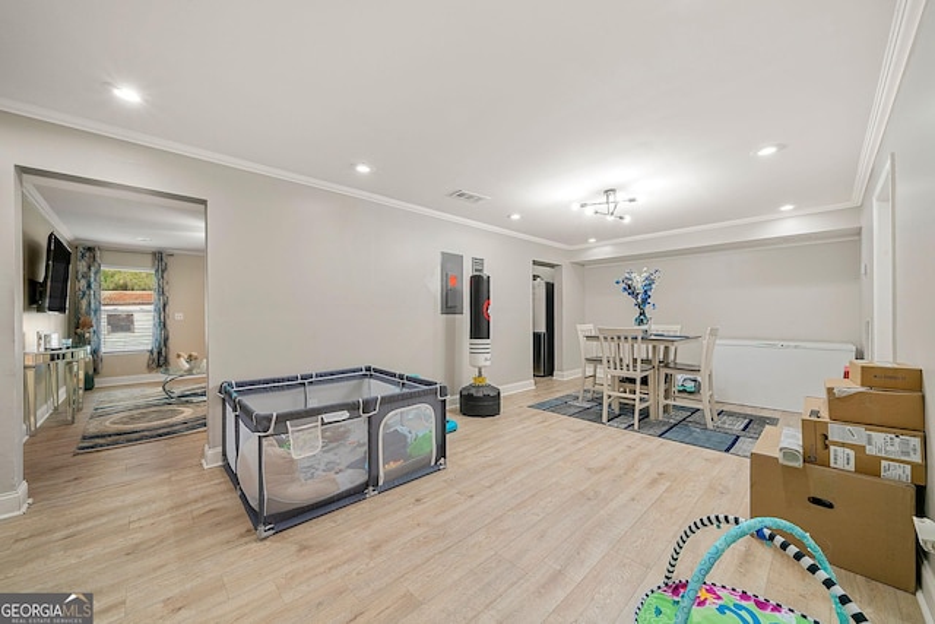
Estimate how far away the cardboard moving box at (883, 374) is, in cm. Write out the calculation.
Edge pixels: (846, 372), (922, 379)
Physical size ≈ 35.4 cm
Apparent size = √((922 − 846)² + (379 − 372)²) = 76 px
Focal length ≈ 360 px
Distance = focal length × physical size / apparent size = 360 × 35.4 / 76 = 167.7 cm
